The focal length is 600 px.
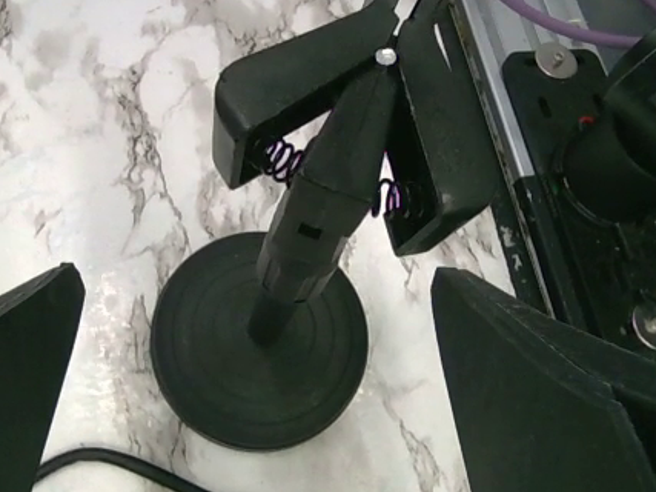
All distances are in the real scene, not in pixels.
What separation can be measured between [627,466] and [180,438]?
249 mm

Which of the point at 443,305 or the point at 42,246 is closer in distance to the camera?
the point at 443,305

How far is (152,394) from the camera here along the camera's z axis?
0.959ft

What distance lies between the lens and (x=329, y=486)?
0.296 metres

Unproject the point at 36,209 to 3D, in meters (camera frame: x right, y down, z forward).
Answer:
(-0.156, -0.019, 0.310)

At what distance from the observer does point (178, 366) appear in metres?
0.289

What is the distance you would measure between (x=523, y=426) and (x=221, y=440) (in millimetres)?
210

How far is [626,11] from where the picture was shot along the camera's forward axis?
45.0 centimetres

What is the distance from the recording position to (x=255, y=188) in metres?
0.342

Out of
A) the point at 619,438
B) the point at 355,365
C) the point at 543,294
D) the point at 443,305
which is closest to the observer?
the point at 619,438

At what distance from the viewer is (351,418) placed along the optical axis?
1.013 ft

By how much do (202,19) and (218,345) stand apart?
212 millimetres

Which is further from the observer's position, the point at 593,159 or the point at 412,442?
the point at 593,159

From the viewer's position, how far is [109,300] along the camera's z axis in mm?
303

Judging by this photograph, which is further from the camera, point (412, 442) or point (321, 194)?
point (412, 442)

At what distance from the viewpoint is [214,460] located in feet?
0.944

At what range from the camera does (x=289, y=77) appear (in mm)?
103

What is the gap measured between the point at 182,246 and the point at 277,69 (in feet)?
0.757

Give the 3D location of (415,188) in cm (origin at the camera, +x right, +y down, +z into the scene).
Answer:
(1.6, -1.1, 11.0)

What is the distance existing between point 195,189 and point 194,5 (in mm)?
133

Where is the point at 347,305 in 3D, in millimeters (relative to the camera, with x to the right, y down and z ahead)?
(10, 31, 320)

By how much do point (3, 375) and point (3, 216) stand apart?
23.5cm

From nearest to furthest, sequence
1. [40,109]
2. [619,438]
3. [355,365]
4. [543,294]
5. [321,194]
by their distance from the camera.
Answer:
[619,438]
[321,194]
[355,365]
[40,109]
[543,294]
